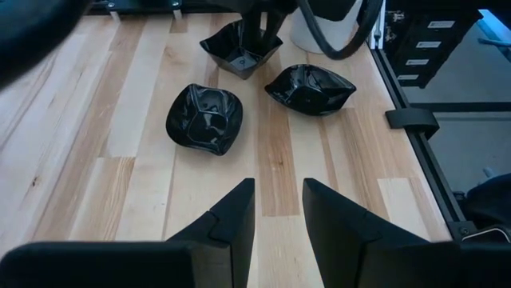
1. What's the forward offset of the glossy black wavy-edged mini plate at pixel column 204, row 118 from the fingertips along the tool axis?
19.2 cm or so.
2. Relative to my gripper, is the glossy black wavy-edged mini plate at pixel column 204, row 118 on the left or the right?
Pretty sure it's left.
